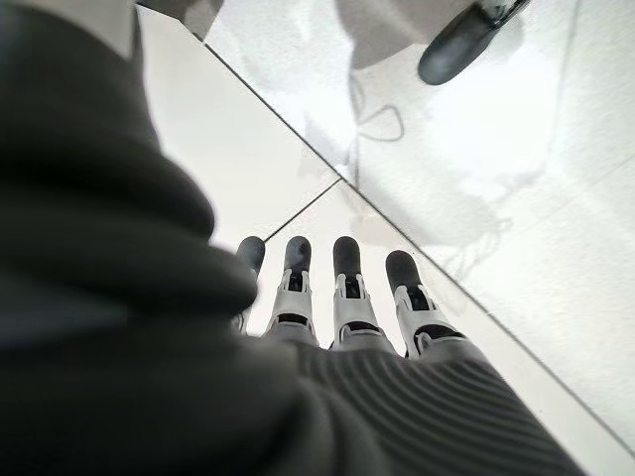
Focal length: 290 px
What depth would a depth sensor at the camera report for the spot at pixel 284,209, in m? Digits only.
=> 0.333
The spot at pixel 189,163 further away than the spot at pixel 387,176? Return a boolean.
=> false
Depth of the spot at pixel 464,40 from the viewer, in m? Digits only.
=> 0.390
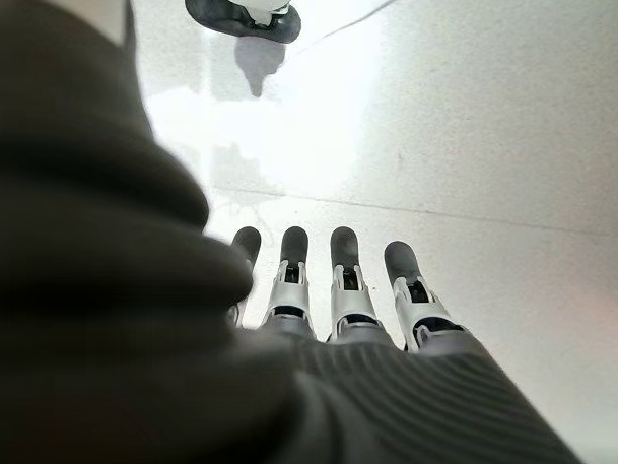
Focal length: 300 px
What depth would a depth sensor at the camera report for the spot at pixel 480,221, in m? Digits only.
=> 0.622
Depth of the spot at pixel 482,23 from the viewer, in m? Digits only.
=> 0.492
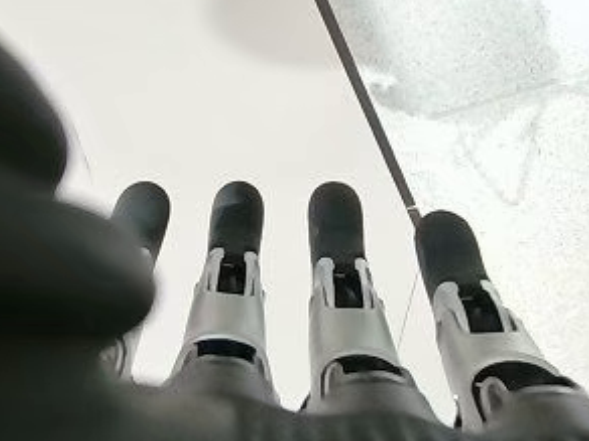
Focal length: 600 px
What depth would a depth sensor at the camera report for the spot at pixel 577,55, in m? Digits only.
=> 0.544
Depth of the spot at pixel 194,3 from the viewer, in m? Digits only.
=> 0.369
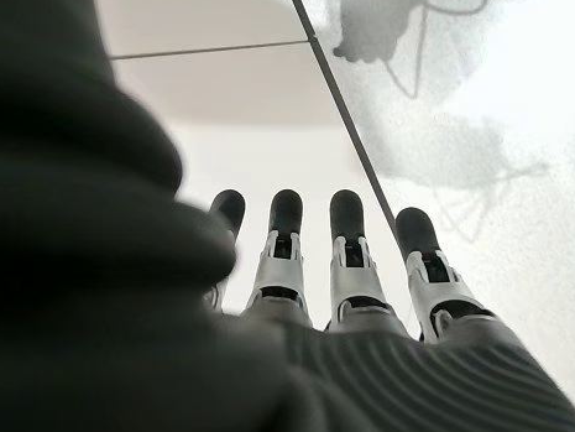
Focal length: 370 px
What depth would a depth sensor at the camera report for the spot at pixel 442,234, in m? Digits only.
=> 0.575
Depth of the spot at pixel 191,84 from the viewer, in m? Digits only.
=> 0.291
